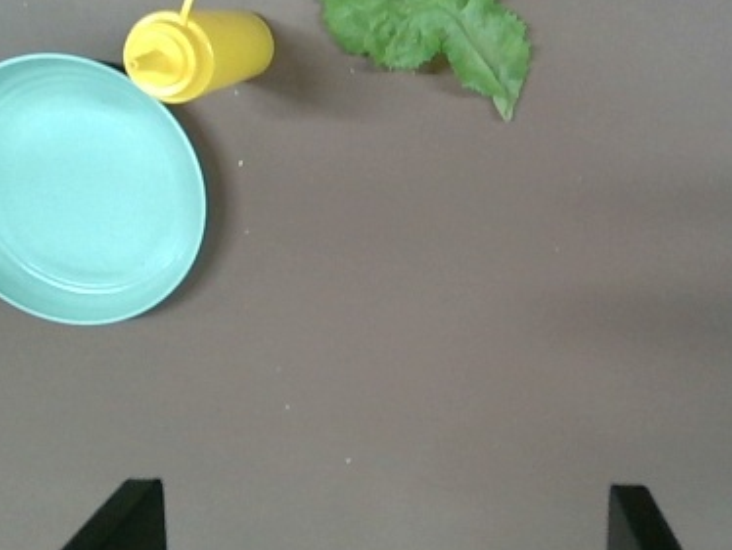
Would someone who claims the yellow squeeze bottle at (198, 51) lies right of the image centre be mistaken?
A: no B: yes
B: yes
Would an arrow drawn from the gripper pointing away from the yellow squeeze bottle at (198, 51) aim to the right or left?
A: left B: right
B: right
